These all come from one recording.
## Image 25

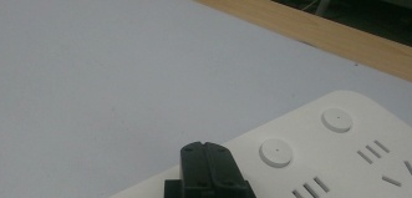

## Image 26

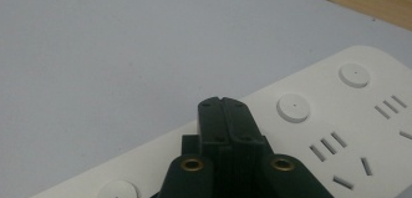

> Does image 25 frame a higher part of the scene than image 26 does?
yes
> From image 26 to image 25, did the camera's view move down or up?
up
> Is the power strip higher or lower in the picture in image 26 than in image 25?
higher
